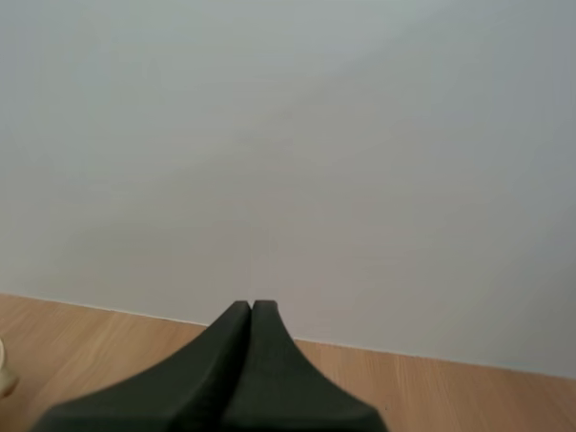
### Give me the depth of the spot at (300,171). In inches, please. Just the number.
14.8

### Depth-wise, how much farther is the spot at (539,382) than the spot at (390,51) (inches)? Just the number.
3.7

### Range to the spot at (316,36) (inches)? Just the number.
13.0

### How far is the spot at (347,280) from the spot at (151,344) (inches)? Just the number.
9.3

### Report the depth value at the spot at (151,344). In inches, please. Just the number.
16.6

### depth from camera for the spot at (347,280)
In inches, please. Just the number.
16.4

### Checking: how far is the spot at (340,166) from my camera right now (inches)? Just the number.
14.6

